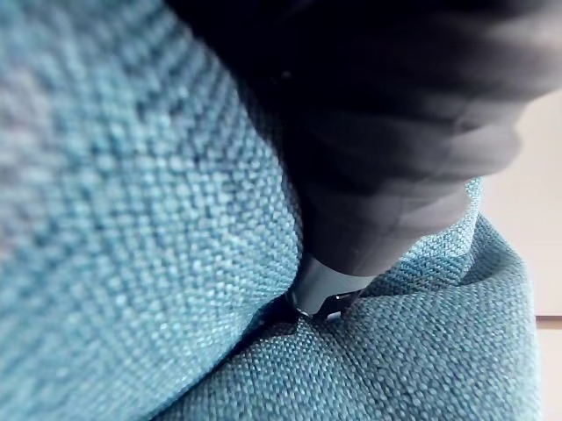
estimated 3D distance, the woven blue cloth at (133, 220) to the point at (471, 402) = 9.2 centimeters.
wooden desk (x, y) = Not in frame.
